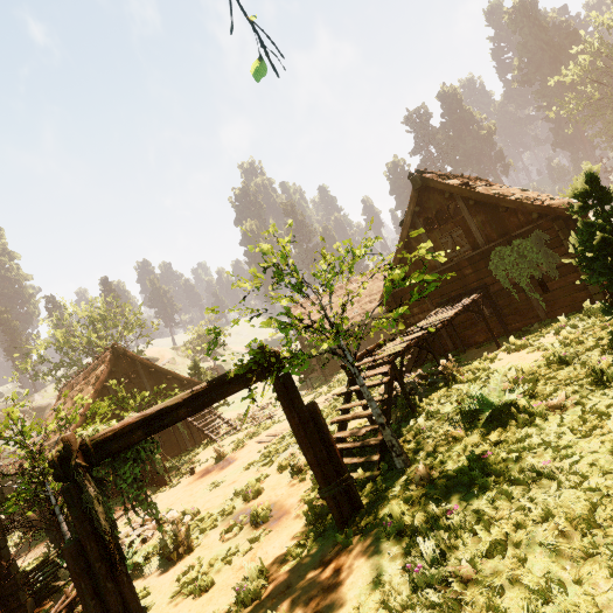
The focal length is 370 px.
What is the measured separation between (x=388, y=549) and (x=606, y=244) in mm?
6240

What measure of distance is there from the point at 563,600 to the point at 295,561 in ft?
14.8

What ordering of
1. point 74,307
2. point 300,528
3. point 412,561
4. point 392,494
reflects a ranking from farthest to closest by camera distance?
1. point 74,307
2. point 300,528
3. point 392,494
4. point 412,561

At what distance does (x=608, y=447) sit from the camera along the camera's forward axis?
5.05m

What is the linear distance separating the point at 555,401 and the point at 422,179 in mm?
11729

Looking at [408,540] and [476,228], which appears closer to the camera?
[408,540]

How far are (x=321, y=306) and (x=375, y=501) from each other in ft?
12.3

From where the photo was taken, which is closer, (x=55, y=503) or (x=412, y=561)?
(x=412, y=561)

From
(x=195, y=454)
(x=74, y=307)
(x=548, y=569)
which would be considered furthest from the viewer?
(x=74, y=307)

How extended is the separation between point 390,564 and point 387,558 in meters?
0.12

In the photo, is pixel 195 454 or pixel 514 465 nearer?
pixel 514 465

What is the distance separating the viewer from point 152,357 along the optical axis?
234 feet

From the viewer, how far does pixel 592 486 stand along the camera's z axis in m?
4.66

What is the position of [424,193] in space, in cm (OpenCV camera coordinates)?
(536, -516, 1652)

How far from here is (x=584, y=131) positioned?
228 ft

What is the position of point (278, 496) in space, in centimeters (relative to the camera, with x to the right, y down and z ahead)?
(-74, 512, 1040)

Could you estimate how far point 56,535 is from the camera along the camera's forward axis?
1303 cm

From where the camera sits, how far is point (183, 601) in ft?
25.1

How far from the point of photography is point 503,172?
73660 millimetres

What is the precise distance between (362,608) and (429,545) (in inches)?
44.6

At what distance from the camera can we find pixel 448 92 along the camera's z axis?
76600mm

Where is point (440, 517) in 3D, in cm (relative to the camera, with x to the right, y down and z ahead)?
(186, 290, 524)

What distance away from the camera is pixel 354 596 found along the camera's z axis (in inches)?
198
